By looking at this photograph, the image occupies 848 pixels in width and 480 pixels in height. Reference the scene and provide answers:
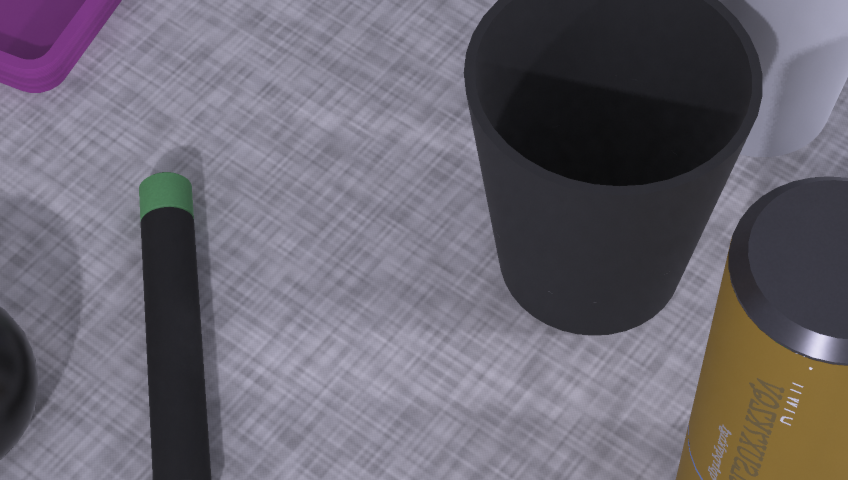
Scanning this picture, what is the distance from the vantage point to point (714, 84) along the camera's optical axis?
555mm

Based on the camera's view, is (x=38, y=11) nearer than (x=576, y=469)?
No

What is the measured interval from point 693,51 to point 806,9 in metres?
0.035

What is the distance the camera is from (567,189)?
508 mm

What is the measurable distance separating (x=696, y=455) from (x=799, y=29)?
13.7cm

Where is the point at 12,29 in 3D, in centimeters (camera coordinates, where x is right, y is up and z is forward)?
(-14.3, 7.3, 65.6)

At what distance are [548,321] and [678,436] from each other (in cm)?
5.4

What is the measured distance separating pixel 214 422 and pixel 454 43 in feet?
0.545

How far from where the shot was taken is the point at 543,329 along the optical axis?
23.25 inches

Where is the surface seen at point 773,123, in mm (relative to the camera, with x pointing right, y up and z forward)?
(112, 37, 609)

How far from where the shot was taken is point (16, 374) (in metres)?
0.536

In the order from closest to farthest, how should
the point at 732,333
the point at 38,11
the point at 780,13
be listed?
the point at 732,333 → the point at 780,13 → the point at 38,11

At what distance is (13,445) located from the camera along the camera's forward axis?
0.546m

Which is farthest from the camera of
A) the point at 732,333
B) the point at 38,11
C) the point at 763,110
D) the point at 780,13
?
the point at 38,11

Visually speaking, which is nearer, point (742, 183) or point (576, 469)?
point (576, 469)

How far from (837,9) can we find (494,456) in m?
0.166

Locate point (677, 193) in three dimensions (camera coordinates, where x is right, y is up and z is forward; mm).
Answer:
(68, 13, 511)

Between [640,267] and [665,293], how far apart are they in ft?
0.114

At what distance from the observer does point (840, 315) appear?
0.435 metres

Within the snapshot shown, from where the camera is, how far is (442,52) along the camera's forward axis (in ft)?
2.144

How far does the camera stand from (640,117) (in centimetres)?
59.0

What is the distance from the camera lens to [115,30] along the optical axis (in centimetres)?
66.0
